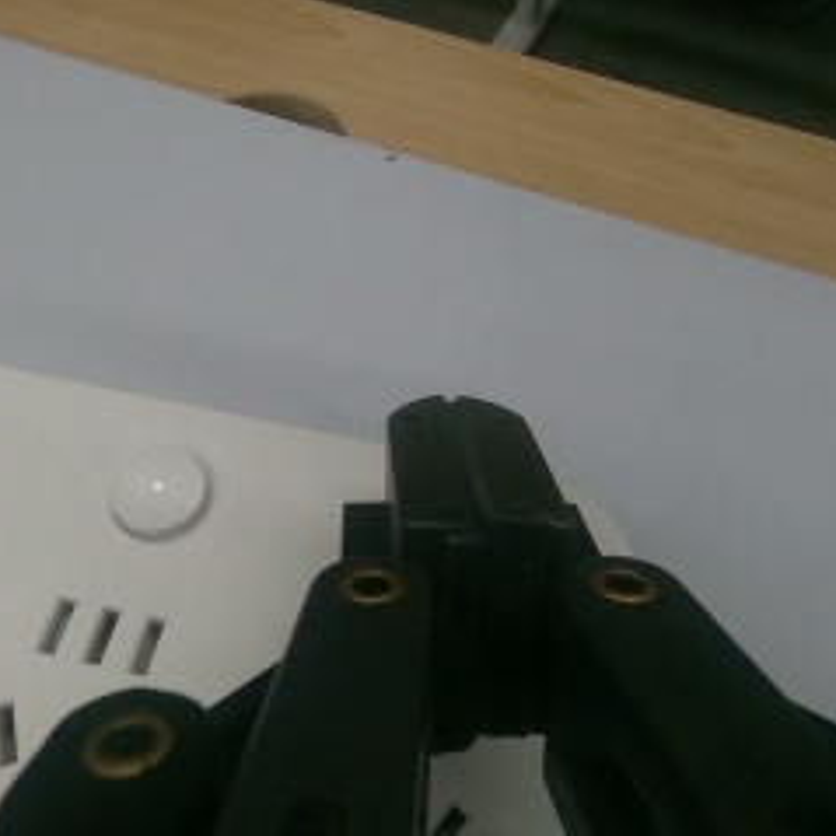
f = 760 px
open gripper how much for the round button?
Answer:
0.014 m.
